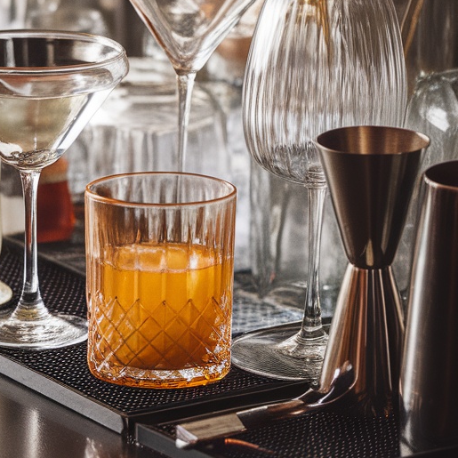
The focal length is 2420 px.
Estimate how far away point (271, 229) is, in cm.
131.3
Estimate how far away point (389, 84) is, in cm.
119.2
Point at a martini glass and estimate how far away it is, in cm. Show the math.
Location: (28, 138)
Endpoints: (28, 30), (28, 348)
Size in pixels = 348 - 30 = 318 px
Actual size ≈ 15.9 cm
Distance from the camera = focal length × actual size / size in pixels = 2420 × 15.9 / 318 = 121.0 cm
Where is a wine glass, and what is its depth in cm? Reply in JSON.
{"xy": [309, 99], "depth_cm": 119.3}
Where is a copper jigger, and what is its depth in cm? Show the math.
Location: (371, 254)
Endpoints: (366, 411), (371, 129)
Size in pixels = √((371 - 366)² + (411 - 129)²) = 282 px
Actual size ≈ 13.2 cm
Distance from the camera = focal length × actual size / size in pixels = 2420 × 13.2 / 282 = 113.3 cm
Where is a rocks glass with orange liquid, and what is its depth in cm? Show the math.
Location: (159, 277)
Endpoints: (157, 387), (159, 172)
Size in pixels = √((159 - 157)² + (387 - 172)²) = 215 px
Actual size ≈ 10.3 cm
Distance from the camera = focal length × actual size / size in pixels = 2420 × 10.3 / 215 = 115.9 cm
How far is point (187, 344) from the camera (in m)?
1.17
